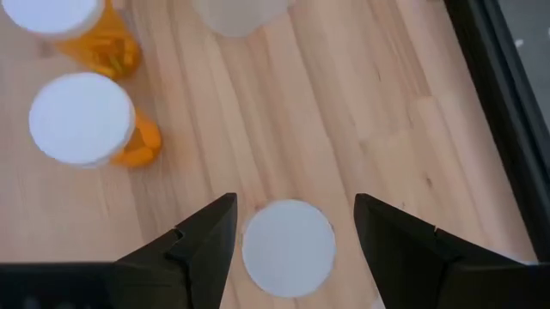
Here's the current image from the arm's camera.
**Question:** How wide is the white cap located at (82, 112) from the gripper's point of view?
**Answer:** 4.7 centimetres or so.

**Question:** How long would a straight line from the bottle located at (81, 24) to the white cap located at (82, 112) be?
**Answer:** 4.7 centimetres

